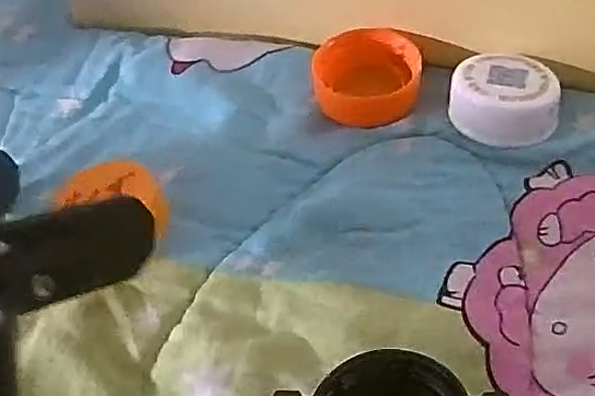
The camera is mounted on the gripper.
**As a shutter curtain closes across the frame starting from the left, which is hidden last, the white cap @ (503, 96) or the orange cap @ (363, 71)?**
The white cap.

**If the white cap @ (503, 96) got shoved away from the orange cap @ (363, 71), would it move to the right from the camera's view?**
Yes.

